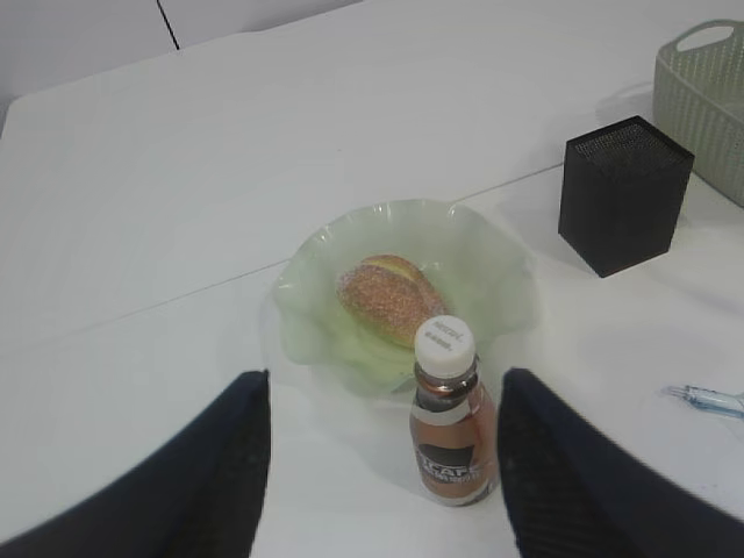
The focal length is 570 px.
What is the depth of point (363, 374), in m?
0.48
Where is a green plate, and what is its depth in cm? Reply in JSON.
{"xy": [473, 264], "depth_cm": 52.3}
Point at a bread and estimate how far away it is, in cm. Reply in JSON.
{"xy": [386, 291], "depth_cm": 46.9}
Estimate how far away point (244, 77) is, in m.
0.90
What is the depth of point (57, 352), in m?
0.57
